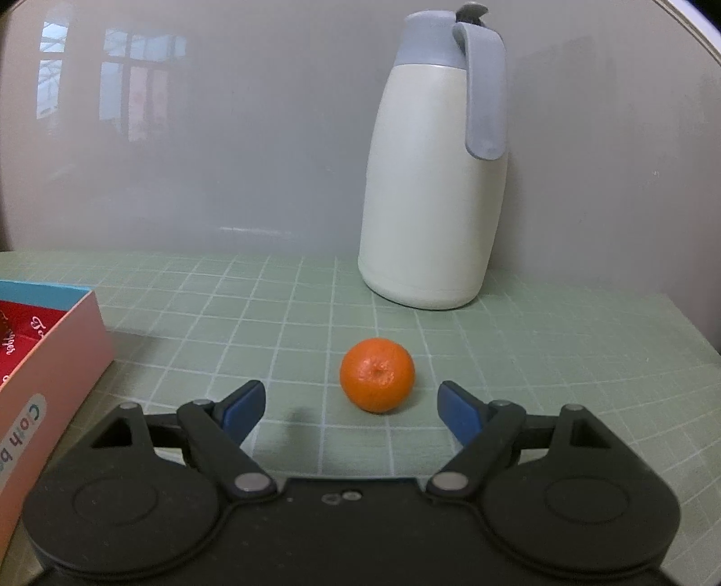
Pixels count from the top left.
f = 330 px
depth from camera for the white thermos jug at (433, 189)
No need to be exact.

approximately 9 inches

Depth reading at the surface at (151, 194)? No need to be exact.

approximately 14 inches

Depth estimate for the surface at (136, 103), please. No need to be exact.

approximately 11 inches

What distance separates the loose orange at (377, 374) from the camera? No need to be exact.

approximately 7 inches

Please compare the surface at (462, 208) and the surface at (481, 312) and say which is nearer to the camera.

the surface at (462, 208)

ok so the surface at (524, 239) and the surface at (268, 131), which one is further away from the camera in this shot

the surface at (524, 239)

